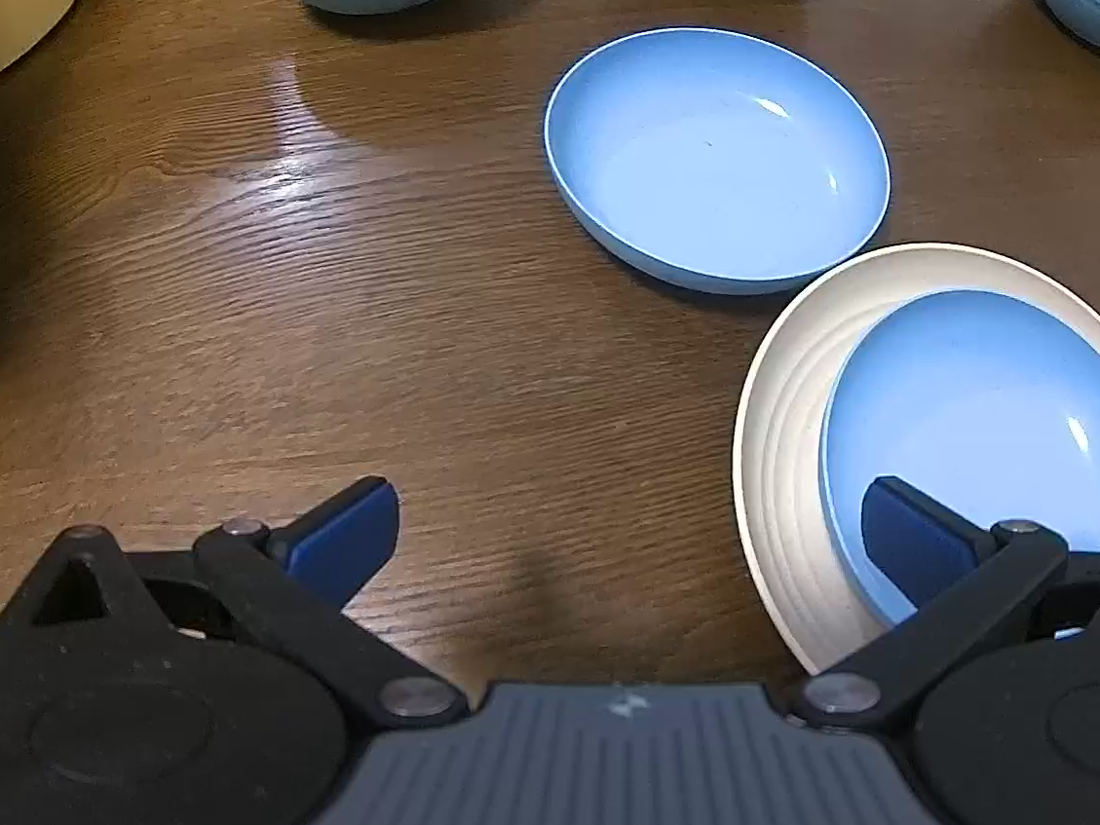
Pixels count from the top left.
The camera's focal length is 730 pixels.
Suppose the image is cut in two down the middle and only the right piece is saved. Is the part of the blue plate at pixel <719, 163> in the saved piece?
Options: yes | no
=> yes
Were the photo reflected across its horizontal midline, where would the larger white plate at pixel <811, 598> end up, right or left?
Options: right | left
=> right
